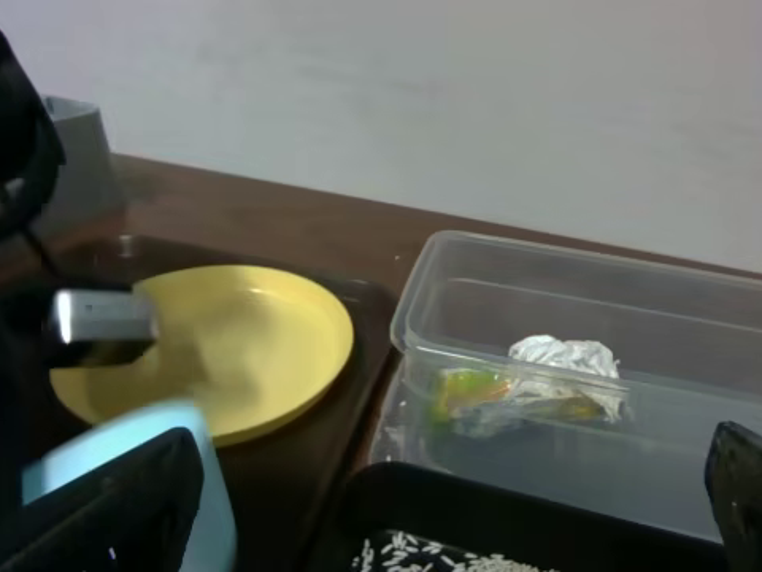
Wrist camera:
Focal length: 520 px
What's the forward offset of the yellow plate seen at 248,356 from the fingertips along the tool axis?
23.4 centimetres
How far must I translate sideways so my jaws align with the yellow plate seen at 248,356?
Left by 13.8 centimetres
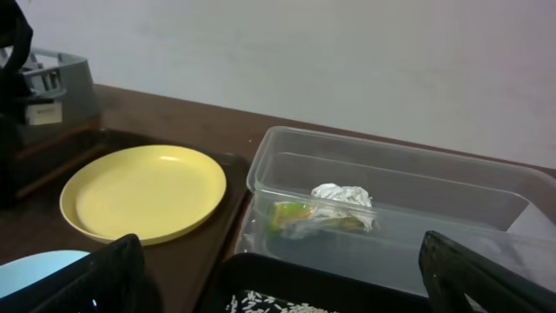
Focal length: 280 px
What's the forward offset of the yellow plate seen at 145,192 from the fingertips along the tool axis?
23.3 centimetres
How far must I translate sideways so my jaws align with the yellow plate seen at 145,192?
Left by 16.7 centimetres
